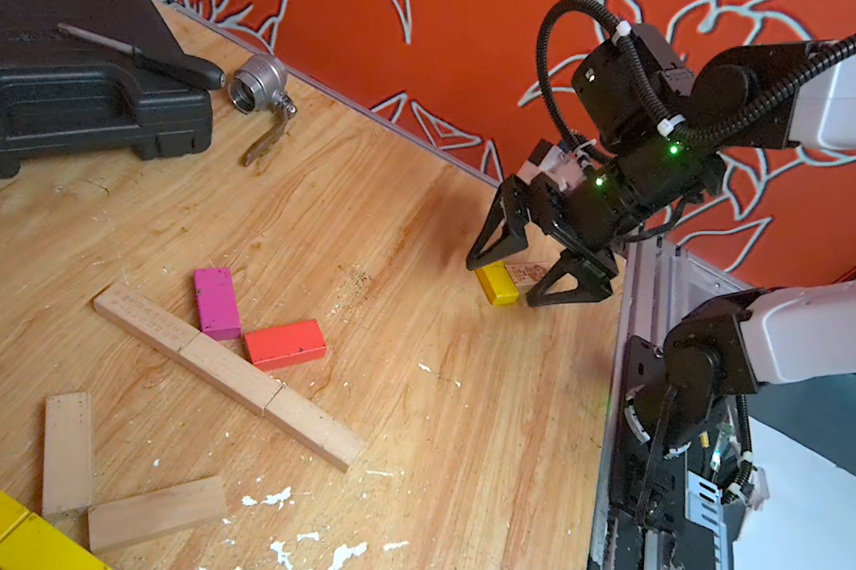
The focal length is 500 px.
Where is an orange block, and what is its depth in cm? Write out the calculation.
Location: (287, 345)
Opposite edges: (248, 354), (323, 336)
Apparent span = sqrt((323 - 248)**2 + (354 - 336)**2) = 77 px
Physical span ~ 6.0 cm
Depth = focal length * physical span / apparent span = 500 * 6.0 / 77 = 39.0 cm
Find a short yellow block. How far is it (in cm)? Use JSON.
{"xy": [497, 283], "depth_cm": 53.3}
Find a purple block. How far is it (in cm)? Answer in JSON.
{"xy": [218, 307], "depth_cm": 40.7}
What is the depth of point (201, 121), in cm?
48.3
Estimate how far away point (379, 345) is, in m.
0.456
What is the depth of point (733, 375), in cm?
41.1
